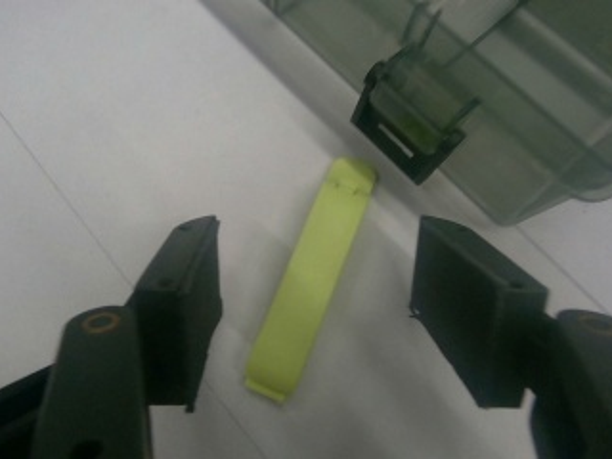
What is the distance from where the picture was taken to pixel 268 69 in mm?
131

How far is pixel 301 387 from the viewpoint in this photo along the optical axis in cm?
10.7

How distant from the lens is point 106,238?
0.114 m

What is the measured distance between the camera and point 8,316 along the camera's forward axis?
0.106 m

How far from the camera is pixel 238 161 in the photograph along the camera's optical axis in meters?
0.122

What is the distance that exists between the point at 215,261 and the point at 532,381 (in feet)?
0.200

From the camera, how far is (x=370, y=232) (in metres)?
0.119

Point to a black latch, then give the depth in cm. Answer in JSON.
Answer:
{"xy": [404, 131], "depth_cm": 10.3}

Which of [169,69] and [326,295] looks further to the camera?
[169,69]

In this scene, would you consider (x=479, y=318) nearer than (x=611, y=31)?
Yes

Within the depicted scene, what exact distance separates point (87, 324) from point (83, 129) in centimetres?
8.4

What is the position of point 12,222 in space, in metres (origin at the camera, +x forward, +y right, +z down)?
(0.113, -0.084, -0.002)

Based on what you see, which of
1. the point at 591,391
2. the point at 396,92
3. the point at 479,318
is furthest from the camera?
the point at 396,92

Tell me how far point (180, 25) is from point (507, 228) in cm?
11.9

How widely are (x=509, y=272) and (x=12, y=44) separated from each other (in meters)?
0.155

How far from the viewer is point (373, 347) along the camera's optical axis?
111mm

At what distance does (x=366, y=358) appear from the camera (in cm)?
11.0

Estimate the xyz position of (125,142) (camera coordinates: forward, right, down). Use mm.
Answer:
(121, -54, -26)
